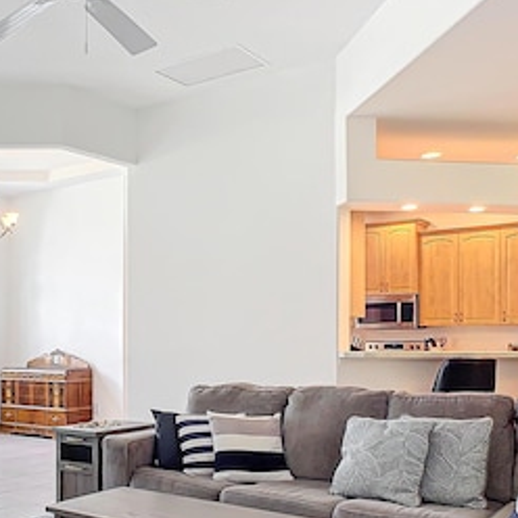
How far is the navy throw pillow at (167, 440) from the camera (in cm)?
420.5
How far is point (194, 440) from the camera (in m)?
4.111
